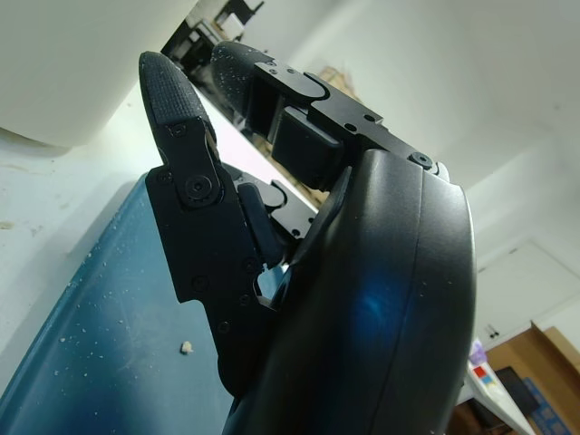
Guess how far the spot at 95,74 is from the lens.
163 mm.

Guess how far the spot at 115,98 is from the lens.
184 mm.

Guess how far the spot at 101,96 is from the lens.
174 mm.

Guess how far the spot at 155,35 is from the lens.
172 mm.

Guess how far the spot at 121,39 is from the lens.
158 mm.

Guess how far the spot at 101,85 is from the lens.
169 mm.

